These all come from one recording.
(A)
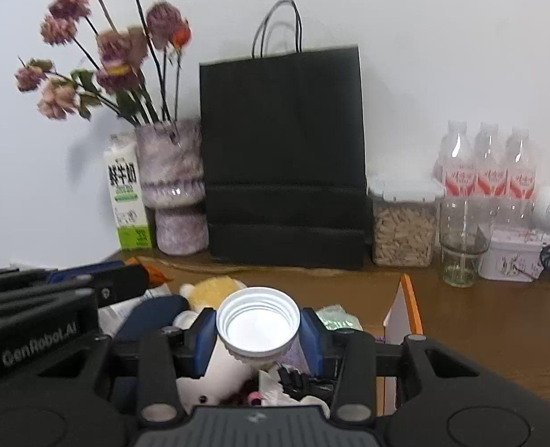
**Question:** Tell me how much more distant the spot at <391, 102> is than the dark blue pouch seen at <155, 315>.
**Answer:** 9.1 in more distance.

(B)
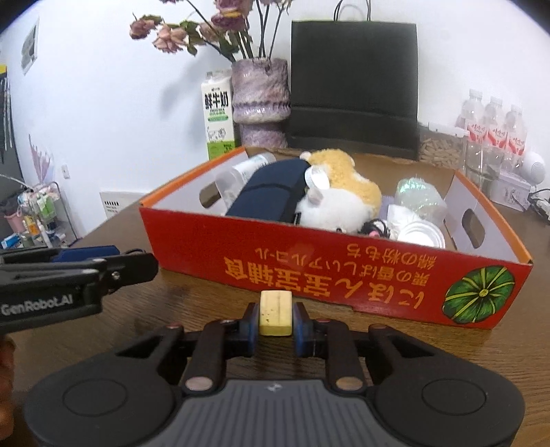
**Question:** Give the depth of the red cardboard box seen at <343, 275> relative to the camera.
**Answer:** The camera is 6.6 in from the red cardboard box seen at <343, 275>.

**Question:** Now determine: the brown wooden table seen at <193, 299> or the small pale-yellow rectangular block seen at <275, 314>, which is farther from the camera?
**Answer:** The brown wooden table lies farther out.

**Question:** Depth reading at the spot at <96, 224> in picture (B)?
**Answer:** Depth: 46.5 in.

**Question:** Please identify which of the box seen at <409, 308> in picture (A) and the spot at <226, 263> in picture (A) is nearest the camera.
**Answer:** Looks like the box seen at <409, 308> in picture (A).

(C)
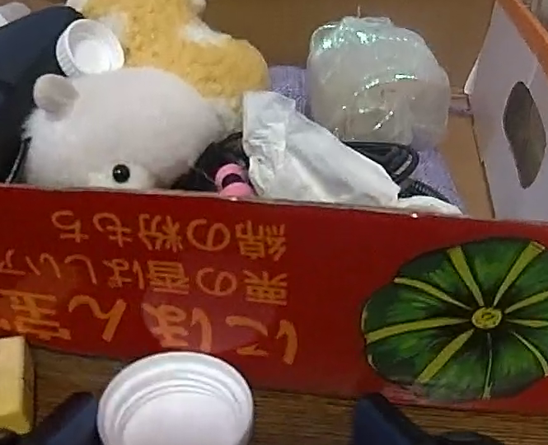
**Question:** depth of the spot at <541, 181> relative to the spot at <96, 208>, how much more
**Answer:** The gap is 2.3 in.

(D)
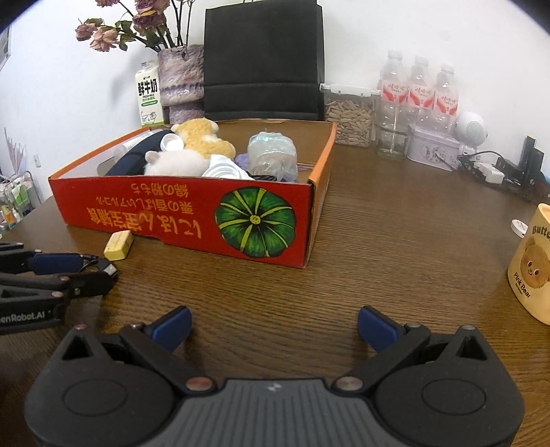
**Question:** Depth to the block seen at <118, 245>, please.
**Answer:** I'd say 8.0 in.

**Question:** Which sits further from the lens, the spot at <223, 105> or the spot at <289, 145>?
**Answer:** The spot at <223, 105>, by depth.

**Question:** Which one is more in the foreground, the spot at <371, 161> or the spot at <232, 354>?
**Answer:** The spot at <232, 354> is closer.

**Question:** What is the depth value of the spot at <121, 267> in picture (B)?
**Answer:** That's 5.1 in.

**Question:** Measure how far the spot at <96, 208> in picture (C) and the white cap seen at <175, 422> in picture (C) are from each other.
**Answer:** Somewhere around 2.2 in.

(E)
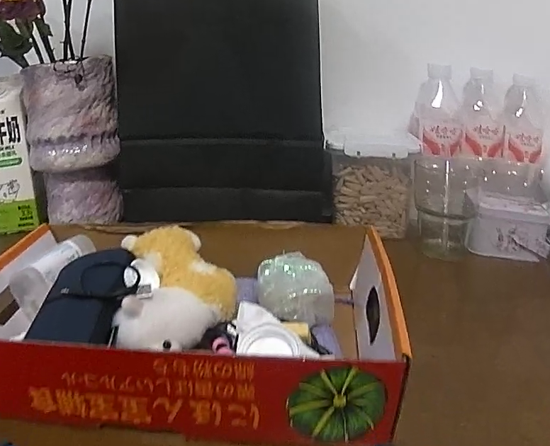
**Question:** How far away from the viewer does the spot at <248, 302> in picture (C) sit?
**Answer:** Maybe 6.0 in.

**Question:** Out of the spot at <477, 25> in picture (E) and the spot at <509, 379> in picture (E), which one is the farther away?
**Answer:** Probably the spot at <477, 25> in picture (E).

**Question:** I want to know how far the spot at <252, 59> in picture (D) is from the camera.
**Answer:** 16.2 in or so.

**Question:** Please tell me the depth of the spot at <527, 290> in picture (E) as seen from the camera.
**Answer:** The spot at <527, 290> in picture (E) sits about 21.0 in away.

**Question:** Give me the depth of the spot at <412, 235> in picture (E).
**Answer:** About 26.4 in from the camera.

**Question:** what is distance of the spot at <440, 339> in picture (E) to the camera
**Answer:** The spot at <440, 339> in picture (E) sits about 17.1 in away.

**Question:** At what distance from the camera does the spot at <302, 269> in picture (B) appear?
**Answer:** The depth is 7.0 in.

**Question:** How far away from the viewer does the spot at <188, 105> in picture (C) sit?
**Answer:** The spot at <188, 105> in picture (C) sits about 9.2 in away.

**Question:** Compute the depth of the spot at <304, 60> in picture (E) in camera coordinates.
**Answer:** Maybe 23.1 in.

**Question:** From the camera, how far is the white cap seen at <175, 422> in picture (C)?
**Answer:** Maybe 5.6 in.

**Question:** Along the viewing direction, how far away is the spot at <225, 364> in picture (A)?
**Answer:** Maybe 9.5 in.

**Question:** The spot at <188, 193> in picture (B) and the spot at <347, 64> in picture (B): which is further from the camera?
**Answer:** The farther one is the spot at <347, 64> in picture (B).

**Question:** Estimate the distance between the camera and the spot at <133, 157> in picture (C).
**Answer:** The camera is 8.6 in from the spot at <133, 157> in picture (C).

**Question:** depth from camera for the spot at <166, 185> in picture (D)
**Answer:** Roughly 6.8 in.

